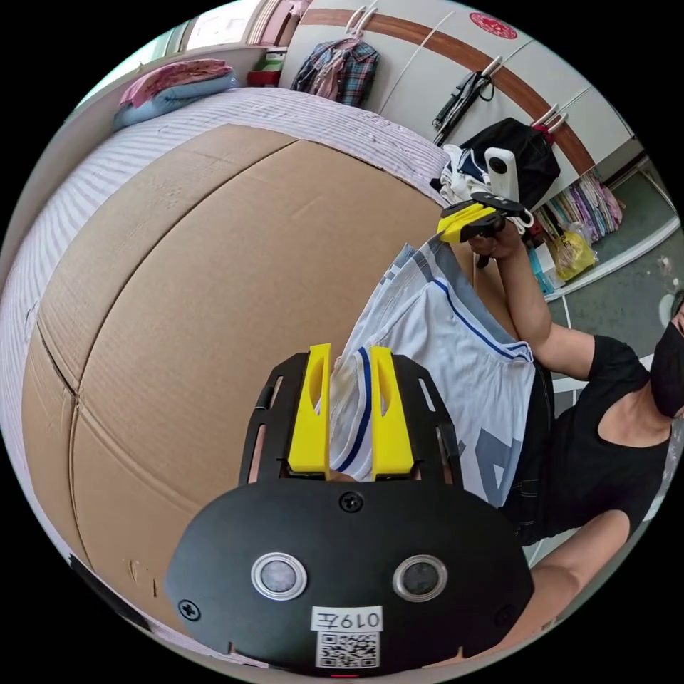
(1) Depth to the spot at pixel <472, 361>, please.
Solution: 29.6 cm
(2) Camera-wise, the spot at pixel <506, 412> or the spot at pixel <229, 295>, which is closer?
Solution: the spot at pixel <229, 295>
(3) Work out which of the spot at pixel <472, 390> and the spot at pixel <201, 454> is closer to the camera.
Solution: the spot at pixel <201, 454>
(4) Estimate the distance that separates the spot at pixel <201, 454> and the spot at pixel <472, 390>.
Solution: 40.8 cm
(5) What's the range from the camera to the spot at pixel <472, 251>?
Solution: 42.2 cm
